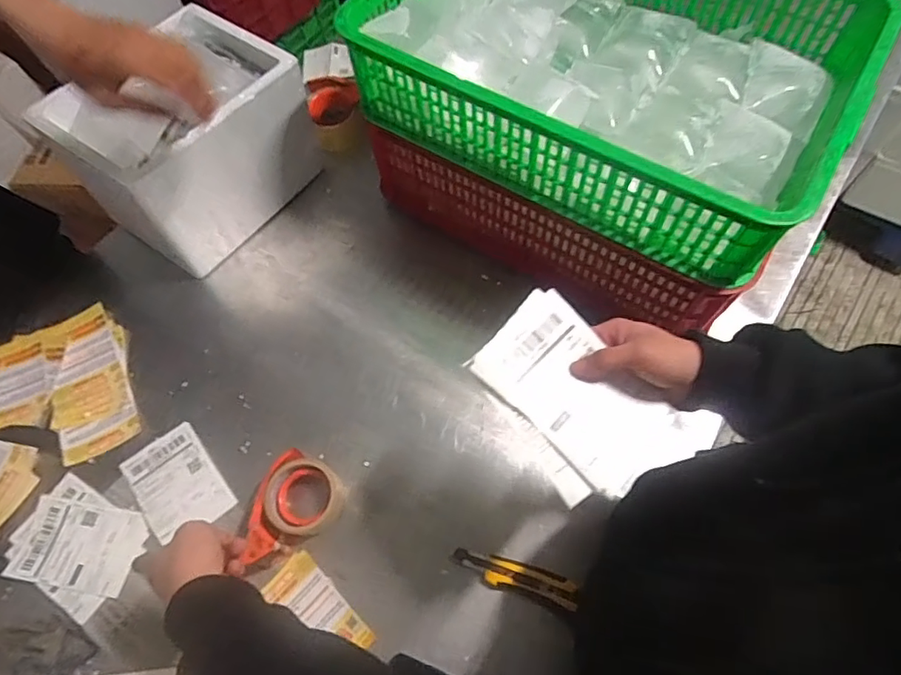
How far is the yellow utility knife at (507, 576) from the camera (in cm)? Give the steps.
Opposite edges: (451, 558), (578, 598)
Actual size across the view ≈ 16.6 cm
Size in the image = √((578 - 451)² + (598 - 558)²) = 133 px
Focal length ≈ 540 px
Depth = focal length · actual size / size in the image = 540 · 16.6 / 133 = 67.4 cm
